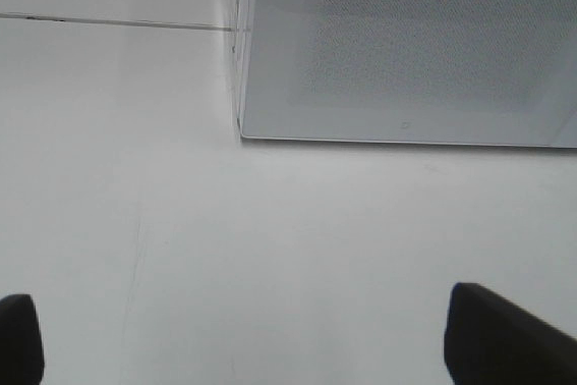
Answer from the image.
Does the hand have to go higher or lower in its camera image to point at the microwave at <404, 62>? up
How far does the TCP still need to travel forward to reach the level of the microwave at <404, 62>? 39.1 cm
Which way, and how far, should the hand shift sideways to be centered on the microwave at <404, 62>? 15.3 cm right
